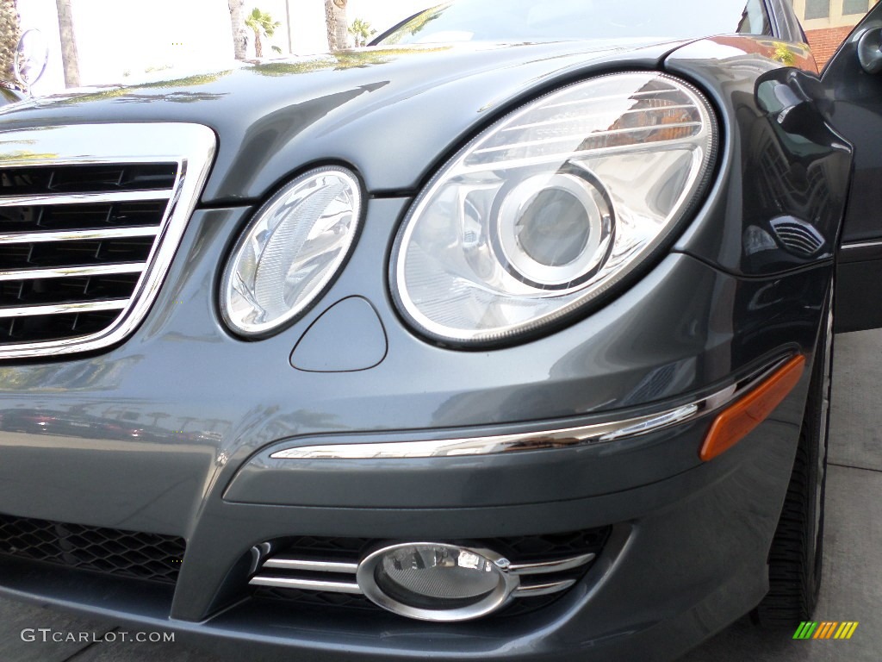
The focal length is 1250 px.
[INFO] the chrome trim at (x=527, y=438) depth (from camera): 1.062 m.
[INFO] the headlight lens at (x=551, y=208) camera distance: 1.148 m.
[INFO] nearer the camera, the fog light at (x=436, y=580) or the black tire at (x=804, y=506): The fog light.
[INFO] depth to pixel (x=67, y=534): 1.302 m.
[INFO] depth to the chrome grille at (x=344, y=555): 1.176 m.
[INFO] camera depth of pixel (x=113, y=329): 1.215 m.
